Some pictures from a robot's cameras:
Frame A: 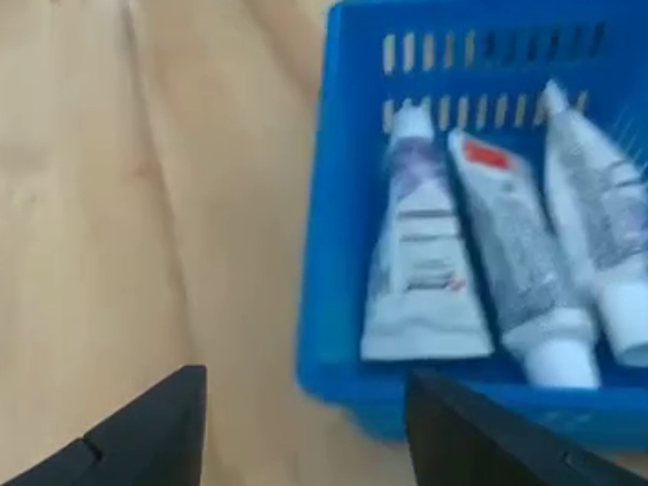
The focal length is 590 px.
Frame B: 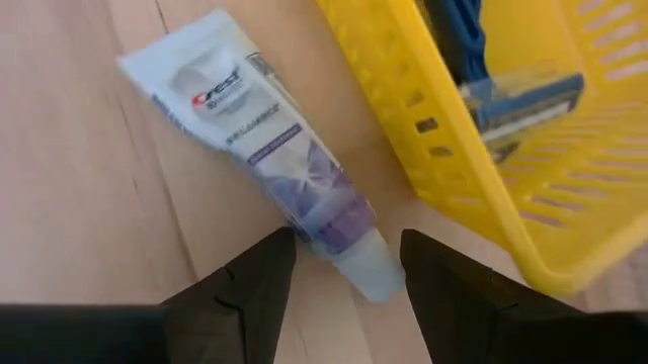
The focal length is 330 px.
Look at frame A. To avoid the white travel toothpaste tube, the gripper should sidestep left.
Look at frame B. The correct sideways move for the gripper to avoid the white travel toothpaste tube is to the right.
